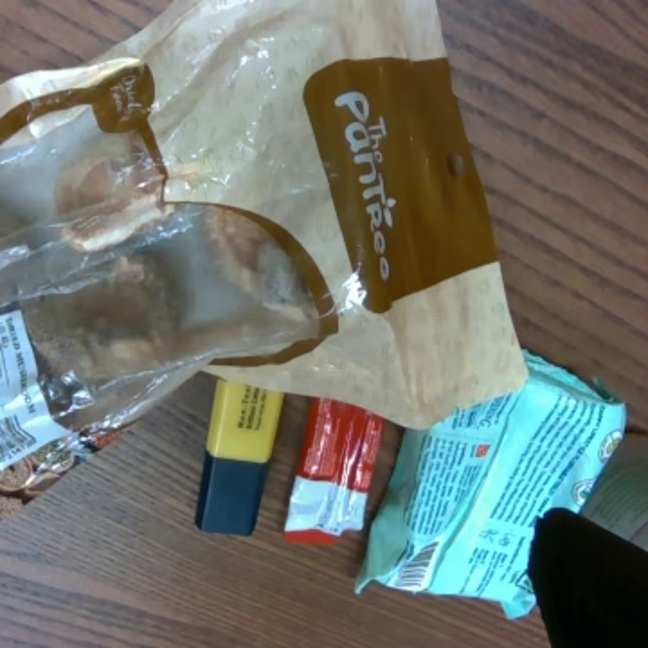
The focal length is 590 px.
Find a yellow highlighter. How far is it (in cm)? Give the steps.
Pixel: (245, 413)
Endpoints: (205, 454), (267, 464)
Size in the image = √((267 − 205)² + (464 − 454)²) = 63 px
Real size ≈ 2.4 cm
Depth = focal length × real size / size in the image = 590 × 2.4 / 63 = 22.5 cm
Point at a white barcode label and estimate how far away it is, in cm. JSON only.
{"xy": [413, 575], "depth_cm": 23.5}
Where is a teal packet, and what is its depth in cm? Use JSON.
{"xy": [504, 465], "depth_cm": 21.3}
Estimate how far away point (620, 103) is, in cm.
19.9
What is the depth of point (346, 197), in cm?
16.3
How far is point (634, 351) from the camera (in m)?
0.229
